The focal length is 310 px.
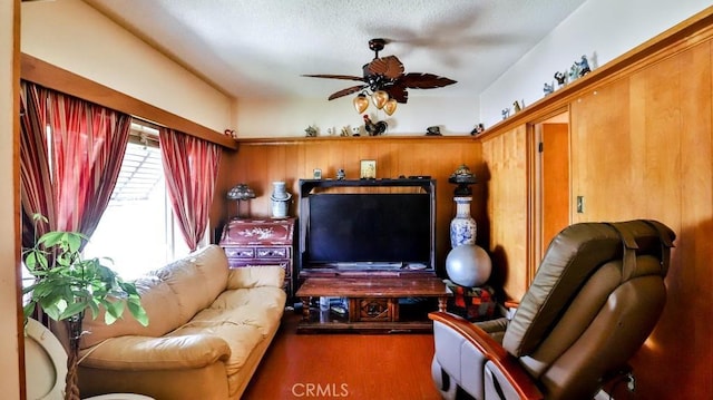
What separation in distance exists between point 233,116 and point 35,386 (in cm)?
325

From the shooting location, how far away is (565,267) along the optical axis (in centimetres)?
119

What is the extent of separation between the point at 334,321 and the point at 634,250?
2.49 m

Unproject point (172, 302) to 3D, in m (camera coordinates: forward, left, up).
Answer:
(2.15, 1.29, -0.72)

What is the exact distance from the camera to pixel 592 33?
1.96m

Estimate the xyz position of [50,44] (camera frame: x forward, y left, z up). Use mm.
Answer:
(1712, 1711, 873)

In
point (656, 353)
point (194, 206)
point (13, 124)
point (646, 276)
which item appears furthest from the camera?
point (194, 206)

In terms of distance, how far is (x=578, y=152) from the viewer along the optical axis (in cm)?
207

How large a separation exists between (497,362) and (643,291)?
65 cm

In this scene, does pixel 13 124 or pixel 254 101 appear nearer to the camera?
pixel 13 124

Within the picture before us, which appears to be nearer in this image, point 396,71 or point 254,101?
point 396,71

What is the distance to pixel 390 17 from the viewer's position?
6.85 ft

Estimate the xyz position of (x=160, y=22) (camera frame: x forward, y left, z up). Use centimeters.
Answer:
(215, 137, 124)

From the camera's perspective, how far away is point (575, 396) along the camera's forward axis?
4.17ft

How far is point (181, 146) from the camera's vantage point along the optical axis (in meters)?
2.92

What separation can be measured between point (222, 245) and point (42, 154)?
2.02m

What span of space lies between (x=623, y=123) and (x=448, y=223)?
2306 mm

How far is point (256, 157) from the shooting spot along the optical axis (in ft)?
13.0

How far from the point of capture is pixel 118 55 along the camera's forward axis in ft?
7.07

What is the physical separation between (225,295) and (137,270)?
826 millimetres

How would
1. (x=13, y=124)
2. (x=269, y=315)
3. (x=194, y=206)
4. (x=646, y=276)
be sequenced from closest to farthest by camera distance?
(x=13, y=124)
(x=646, y=276)
(x=269, y=315)
(x=194, y=206)

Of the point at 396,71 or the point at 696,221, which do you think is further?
the point at 396,71

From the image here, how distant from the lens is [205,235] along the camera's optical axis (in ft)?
11.4
